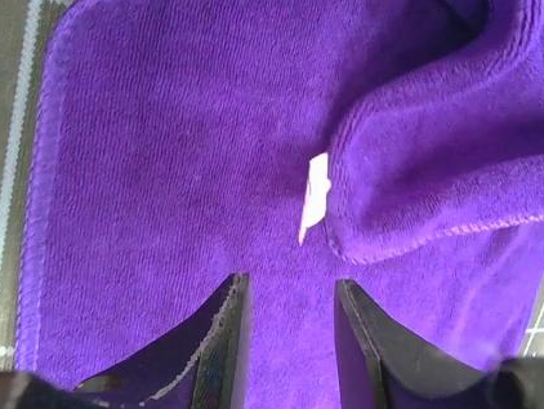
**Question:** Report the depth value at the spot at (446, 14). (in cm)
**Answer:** Around 20.4 centimeters.

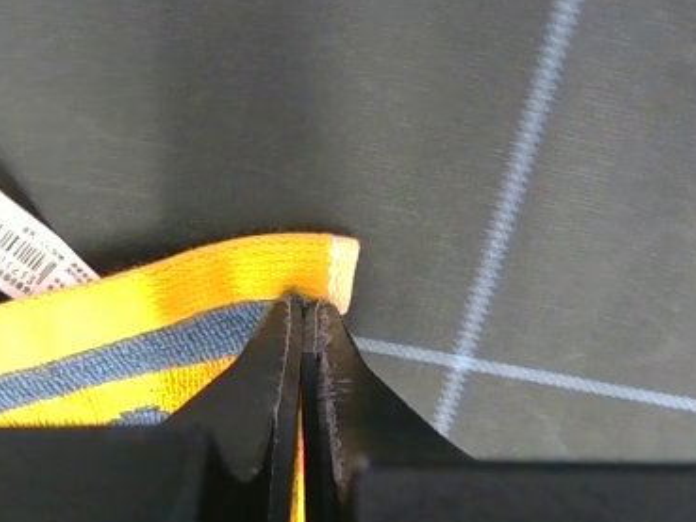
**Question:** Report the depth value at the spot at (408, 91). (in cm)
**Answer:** Around 13.8 centimeters.

